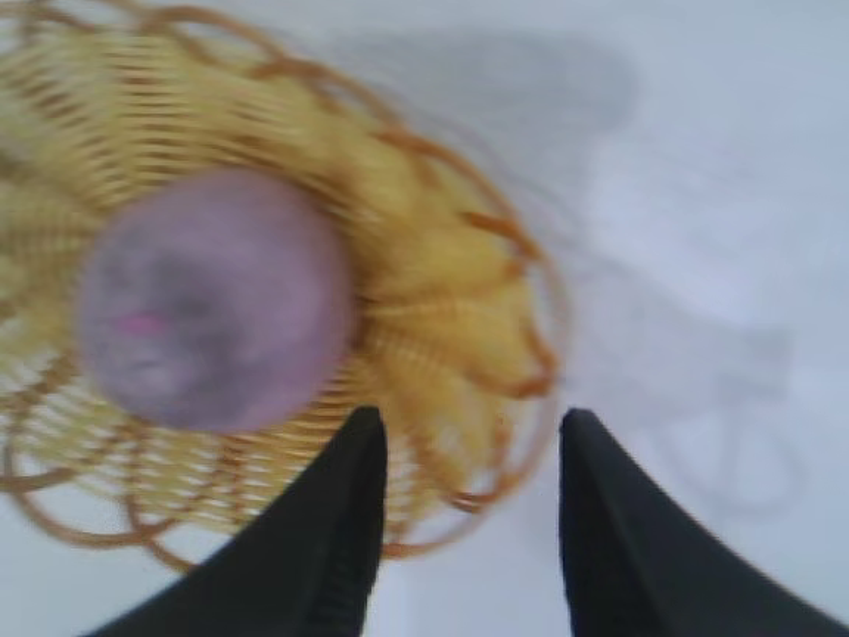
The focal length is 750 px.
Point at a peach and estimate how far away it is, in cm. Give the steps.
Position in the image: (214, 298)
Endpoints: (187, 179), (237, 430)
Span in the image = sqrt((237 - 187)**2 + (430 - 179)**2) = 256 px
True span ~ 5.8 cm
Distance from the camera = focal length * true span / span in the image = 750 * 5.8 / 256 = 17.0 cm
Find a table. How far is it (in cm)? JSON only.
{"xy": [768, 106], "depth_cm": 20.9}
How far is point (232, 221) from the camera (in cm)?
17.0
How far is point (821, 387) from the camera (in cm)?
21.9
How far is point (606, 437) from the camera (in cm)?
11.1
